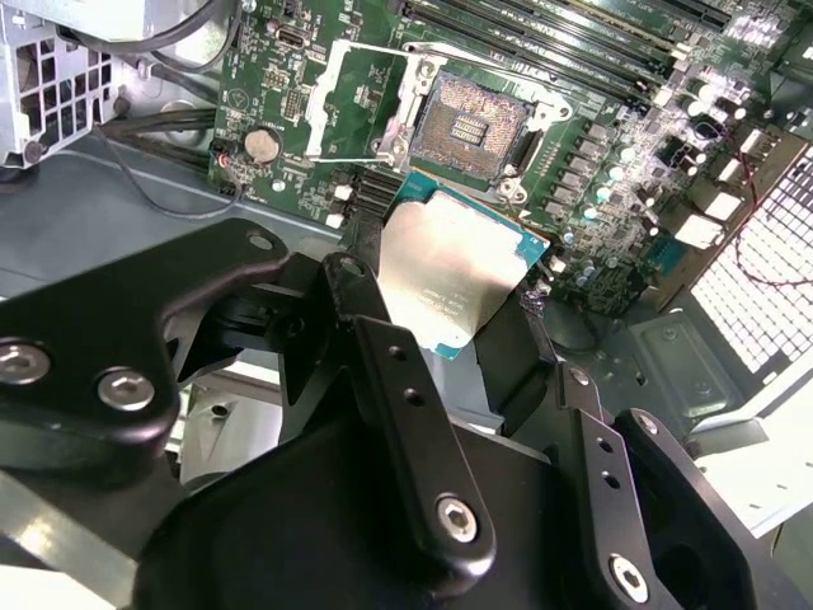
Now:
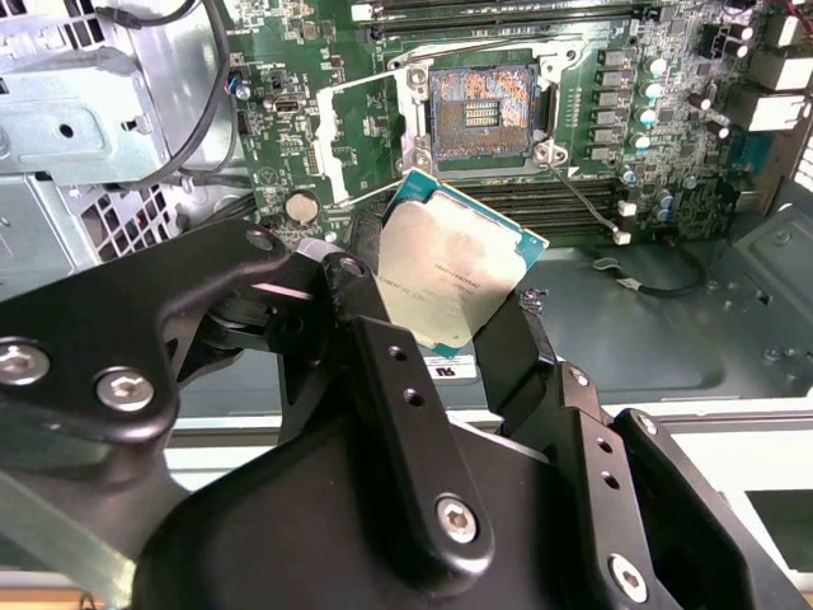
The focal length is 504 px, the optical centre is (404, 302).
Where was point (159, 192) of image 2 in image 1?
[108, 64]
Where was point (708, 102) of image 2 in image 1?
[652, 201]
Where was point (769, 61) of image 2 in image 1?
[706, 188]
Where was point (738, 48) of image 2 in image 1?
[690, 167]
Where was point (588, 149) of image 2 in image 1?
[545, 200]
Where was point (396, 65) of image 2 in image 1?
[411, 49]
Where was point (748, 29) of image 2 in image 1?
[702, 155]
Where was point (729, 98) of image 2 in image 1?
[667, 205]
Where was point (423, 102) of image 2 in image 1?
[422, 95]
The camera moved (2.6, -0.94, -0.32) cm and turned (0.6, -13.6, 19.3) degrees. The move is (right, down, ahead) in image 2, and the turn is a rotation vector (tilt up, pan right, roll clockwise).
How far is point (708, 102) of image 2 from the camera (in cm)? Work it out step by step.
Match in image 1: (652, 201)
Lens distortion: small
Without the rotation = (652, 201) rotated by (-0.6, 13.6, -19.3) degrees = (762, 82)
Parallax in x = 762 - 708 = 54 px
Pixels from centre = 762 - 404 = 358 px
Depth = (focal length × move right - pixels from centre × move ahead) / parallax = (504 × 2.6 - 358 × (-0.32)) / 54 = (1310.4 - (-114.56)) / 54 = 1424.96 / 54 = 26.4 cm
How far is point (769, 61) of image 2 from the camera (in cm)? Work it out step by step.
Match in image 1: (706, 188)
Lens distortion: small
Without the rotation = (706, 188) rotated by (-0.6, 13.6, -19.3) degrees = (826, 40)
Parallax in x = 826 - 769 = 57 px
Pixels from centre = 826 - 404 = 422 px
Depth = (focal length × move right - pixels from centre × move ahead) / parallax = (504 × 2.6 - 422 × (-0.32)) / 57 = (1310.4 - (-135.04)) / 57 = 1445.44 / 57 = 25.4 cm
